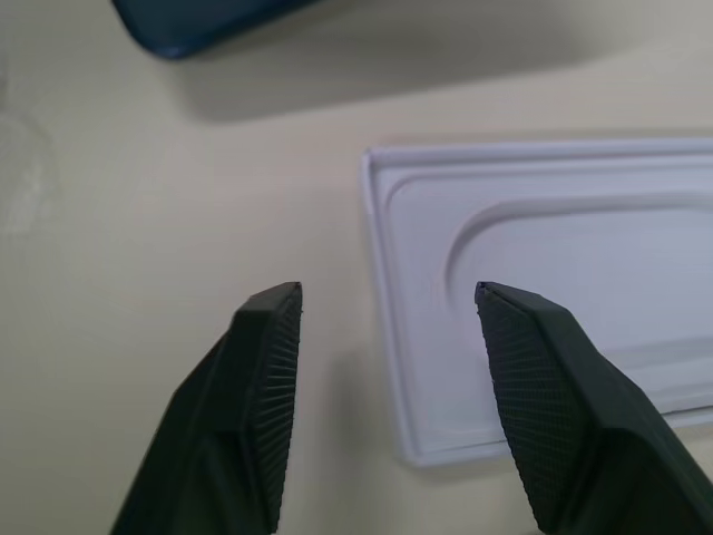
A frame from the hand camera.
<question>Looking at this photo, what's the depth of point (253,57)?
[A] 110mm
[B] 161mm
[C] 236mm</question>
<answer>B</answer>
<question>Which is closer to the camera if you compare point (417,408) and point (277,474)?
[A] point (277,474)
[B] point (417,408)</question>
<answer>A</answer>
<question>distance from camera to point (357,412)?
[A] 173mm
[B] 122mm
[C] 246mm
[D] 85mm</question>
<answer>B</answer>
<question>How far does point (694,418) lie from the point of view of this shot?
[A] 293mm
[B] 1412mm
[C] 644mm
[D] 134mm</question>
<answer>D</answer>
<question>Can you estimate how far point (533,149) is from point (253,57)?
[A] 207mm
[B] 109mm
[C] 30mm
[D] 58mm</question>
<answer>B</answer>
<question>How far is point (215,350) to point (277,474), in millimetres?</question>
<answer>23mm.</answer>
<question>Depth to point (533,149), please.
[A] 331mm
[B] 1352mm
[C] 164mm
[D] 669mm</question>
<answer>C</answer>
